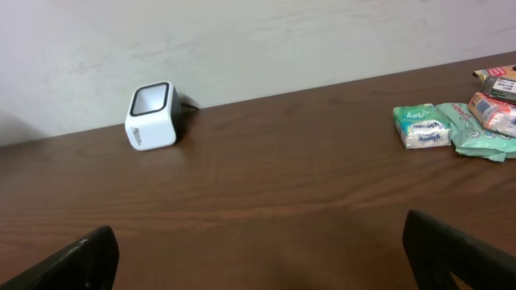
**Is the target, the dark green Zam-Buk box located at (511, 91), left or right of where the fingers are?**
right

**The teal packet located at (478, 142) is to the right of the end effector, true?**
yes

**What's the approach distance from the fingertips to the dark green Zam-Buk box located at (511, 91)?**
around 24.9 cm

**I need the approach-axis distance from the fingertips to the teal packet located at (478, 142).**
around 22.1 cm

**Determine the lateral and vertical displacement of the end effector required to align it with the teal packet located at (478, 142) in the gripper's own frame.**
right 26.0 cm, down 6.4 cm

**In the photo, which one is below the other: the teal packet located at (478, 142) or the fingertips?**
the fingertips

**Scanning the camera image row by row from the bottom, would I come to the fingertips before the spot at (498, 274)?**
no

